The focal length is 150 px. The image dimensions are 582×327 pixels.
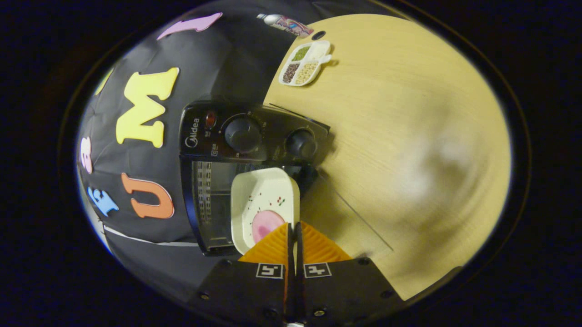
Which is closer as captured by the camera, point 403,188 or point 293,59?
point 403,188

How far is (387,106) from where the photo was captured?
14.2 centimetres

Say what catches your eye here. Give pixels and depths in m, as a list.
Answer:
- plate [263,206]: 0.184 m
- small red lamp [210,119]: 0.109 m
- divided dish [305,62]: 0.245 m

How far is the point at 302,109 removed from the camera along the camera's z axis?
28.0cm

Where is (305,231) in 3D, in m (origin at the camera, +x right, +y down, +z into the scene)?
(0.012, 0.067, 0.120)

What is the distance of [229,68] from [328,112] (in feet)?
1.482

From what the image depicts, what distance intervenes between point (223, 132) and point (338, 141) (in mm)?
164

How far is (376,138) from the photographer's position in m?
0.161

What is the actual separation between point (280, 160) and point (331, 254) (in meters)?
0.130

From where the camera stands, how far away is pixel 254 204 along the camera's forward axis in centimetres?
19.9

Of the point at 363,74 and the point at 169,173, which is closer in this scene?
the point at 363,74

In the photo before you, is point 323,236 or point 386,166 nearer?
point 323,236

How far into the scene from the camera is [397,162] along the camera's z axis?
139mm

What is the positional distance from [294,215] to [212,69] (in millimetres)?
614

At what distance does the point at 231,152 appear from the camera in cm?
13.8

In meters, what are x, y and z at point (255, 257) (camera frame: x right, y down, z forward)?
(-0.025, 0.071, 0.079)

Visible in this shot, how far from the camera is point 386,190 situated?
0.149 metres

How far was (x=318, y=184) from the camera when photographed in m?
0.245
